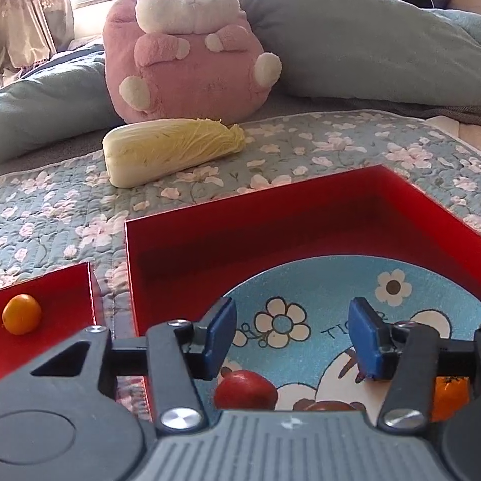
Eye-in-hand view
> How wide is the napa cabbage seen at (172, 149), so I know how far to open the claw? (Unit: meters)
It's about 0.073 meters across.
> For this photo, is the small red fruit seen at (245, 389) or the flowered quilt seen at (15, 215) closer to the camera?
The small red fruit is nearer.
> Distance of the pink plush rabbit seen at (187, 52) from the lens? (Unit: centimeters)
Estimated at 58.4 centimeters.
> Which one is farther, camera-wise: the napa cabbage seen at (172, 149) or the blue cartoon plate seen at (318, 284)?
The napa cabbage.
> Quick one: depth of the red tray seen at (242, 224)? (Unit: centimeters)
Roughly 31.4 centimeters from the viewpoint.
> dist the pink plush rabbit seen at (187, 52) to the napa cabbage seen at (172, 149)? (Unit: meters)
0.222 meters or so.
